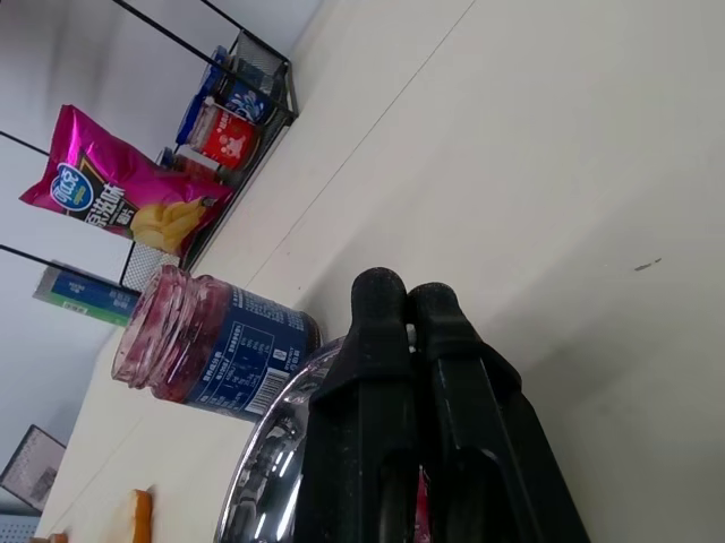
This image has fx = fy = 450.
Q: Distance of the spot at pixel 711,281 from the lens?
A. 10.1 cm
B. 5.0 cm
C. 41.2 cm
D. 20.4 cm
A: A.
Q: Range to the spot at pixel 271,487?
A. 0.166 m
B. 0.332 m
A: A.
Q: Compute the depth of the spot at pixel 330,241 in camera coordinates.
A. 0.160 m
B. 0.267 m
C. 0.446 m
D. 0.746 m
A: B.
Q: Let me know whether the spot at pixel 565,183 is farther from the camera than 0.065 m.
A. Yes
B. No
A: A.
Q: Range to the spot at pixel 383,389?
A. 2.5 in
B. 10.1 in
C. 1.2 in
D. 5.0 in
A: A.
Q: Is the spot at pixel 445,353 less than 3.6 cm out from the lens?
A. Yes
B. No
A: B.
